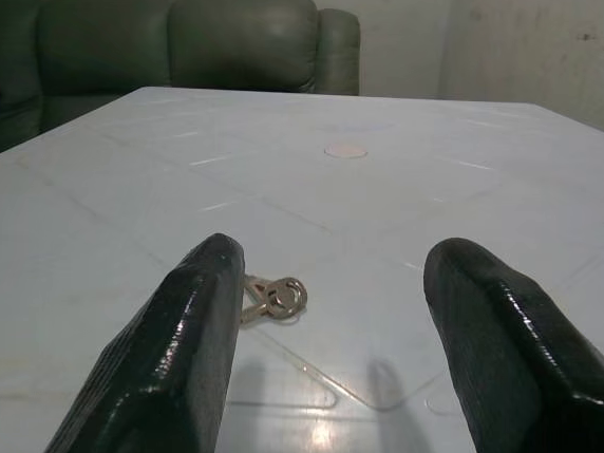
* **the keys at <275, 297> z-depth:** 0.245 m.
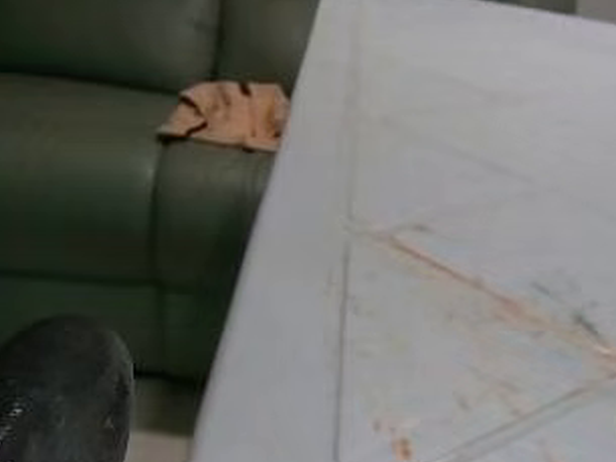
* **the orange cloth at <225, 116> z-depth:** 1.278 m.
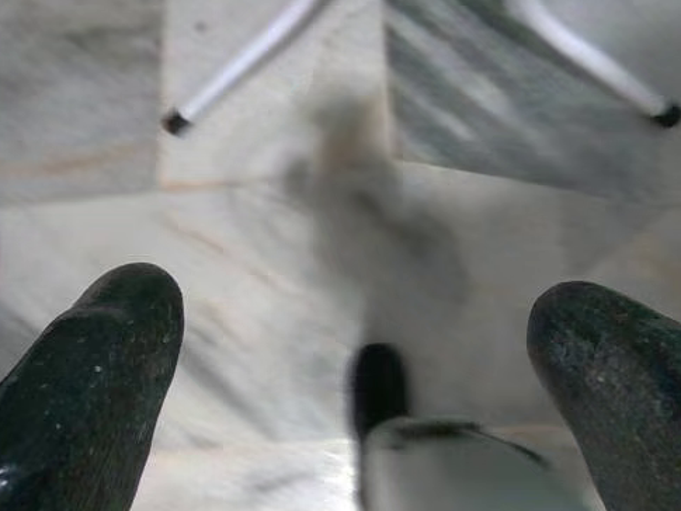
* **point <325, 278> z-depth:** 0.677 m.
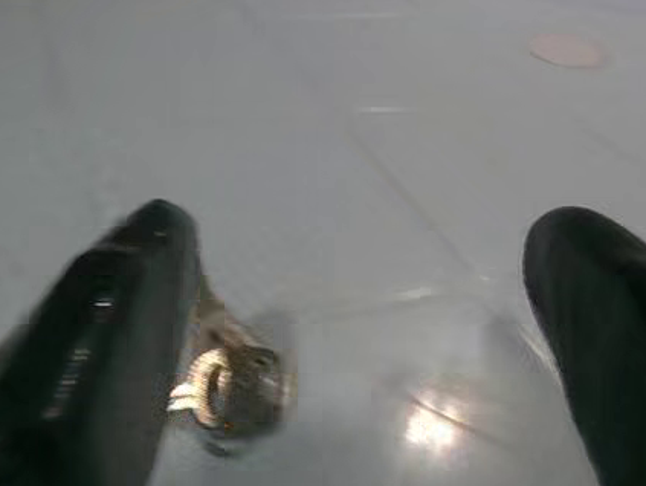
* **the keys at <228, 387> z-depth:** 0.170 m.
